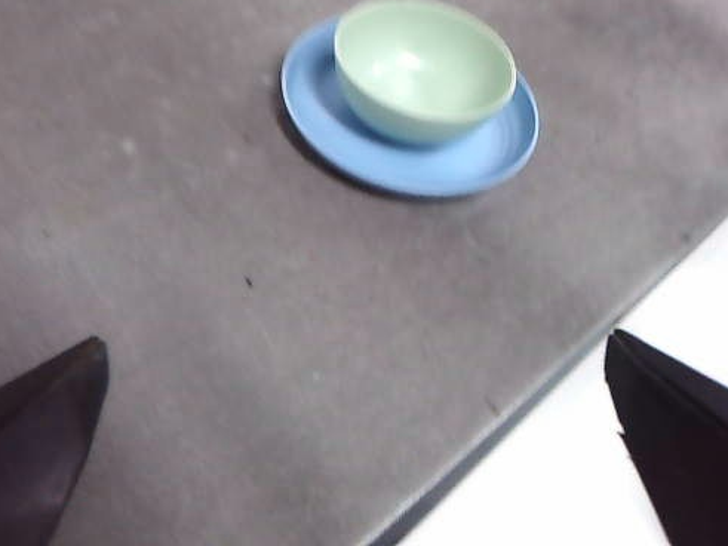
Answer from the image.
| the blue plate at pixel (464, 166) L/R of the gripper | right |
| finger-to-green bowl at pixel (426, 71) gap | 44.9 cm |
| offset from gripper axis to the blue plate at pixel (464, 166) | 7.6 cm right, 8.6 cm down |
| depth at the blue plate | 49.6 cm |
